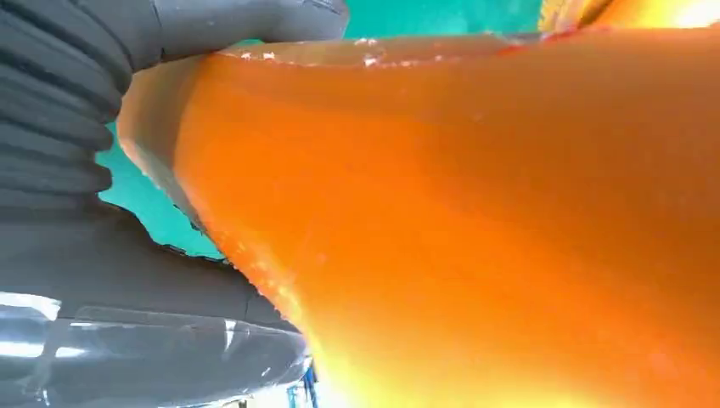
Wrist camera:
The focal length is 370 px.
Work out how far the spot at pixel <478, 24> is from the camera's viewpoint.
A. 26.3 centimetres
B. 15.5 centimetres
C. 75.6 centimetres
D. 44.6 centimetres
Answer:
A. 26.3 centimetres
Let me know the depth of the spot at pixel <491, 19>.
A. 57.7 centimetres
B. 26.3 centimetres
Answer:
B. 26.3 centimetres
What's the spatial distance between the spot at pixel <478, 24> and the spot at pixel <491, 19> (centimeters)?
Answer:
1.0 centimetres
